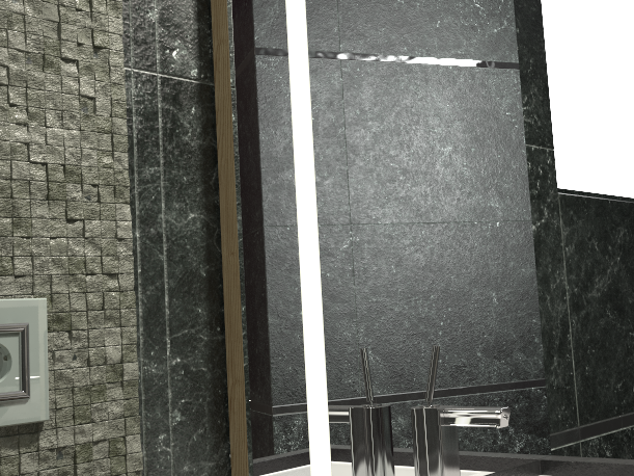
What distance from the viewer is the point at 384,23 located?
1.40 meters

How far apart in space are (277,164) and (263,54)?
15cm

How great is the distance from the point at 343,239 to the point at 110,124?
0.36m

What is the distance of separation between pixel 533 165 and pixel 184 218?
84cm

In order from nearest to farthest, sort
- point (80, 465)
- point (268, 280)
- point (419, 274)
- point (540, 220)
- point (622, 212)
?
1. point (80, 465)
2. point (268, 280)
3. point (419, 274)
4. point (540, 220)
5. point (622, 212)

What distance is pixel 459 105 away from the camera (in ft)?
4.95

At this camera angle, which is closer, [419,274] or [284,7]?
[284,7]

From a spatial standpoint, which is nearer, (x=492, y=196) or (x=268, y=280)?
(x=268, y=280)

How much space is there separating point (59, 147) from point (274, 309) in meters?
0.33

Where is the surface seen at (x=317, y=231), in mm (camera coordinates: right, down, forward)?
(1, -9, 1246)

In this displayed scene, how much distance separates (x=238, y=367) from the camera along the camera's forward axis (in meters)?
1.15

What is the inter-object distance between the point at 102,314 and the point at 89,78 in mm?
272

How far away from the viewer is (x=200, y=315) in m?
1.16

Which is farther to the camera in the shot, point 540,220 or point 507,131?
point 540,220

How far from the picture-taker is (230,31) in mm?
1183

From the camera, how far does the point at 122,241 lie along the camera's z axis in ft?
3.57

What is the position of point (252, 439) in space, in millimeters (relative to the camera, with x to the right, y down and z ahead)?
(-77, 245, 1131)

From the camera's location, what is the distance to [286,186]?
1216mm

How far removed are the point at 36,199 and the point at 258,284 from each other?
0.95 feet

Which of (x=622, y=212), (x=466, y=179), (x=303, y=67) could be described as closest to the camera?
(x=303, y=67)

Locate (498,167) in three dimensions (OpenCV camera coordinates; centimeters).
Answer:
(32, -12, 157)

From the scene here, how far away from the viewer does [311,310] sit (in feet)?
4.02

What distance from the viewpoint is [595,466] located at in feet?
4.86
